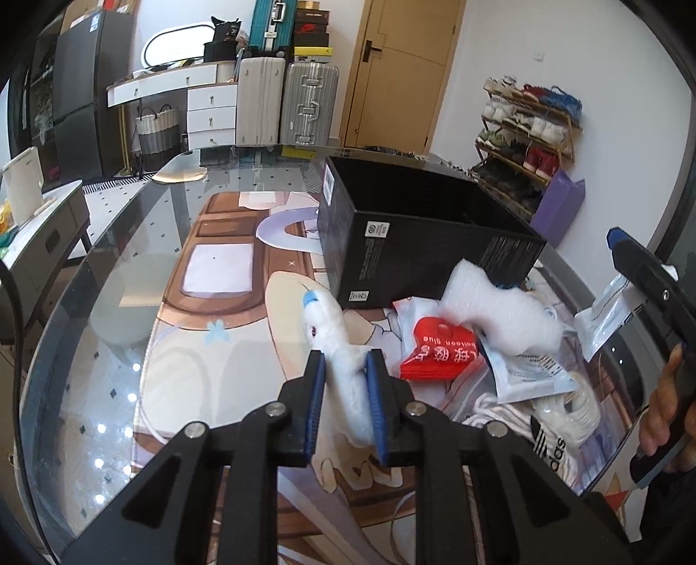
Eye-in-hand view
Query: The surface at [488, 139] and the red packet at pixel [440, 350]: which of them is farther from the lens?
Result: surface at [488, 139]
Query: What's the 3D distance the long white plush toy at pixel [337, 343] to the red packet at pixel [440, 350] (millimetres)? Digits only.
Result: 62
Query: What's the camera's distance to the long white plush toy at pixel [337, 343] (millimetres)? Digits only.
Result: 129
Query: Pick the nearer of the surface at [135, 204] and the surface at [293, 418].
Result: surface at [293, 418]
Query: Give the depth of the surface at [561, 361] relative to the camera. Answer in millimetres. Digits only.
Result: 187
Query: The surface at [214, 111] is less than 2600 millimetres from camera, true? True or false?
Result: True.
Query: What distance is the surface at [507, 439] from the camera at (millimetres)? Digits only.
Result: 56
Query: Estimate the camera's range to the surface at [319, 144]. Answer in millimetres. Digits only.
Result: 1701
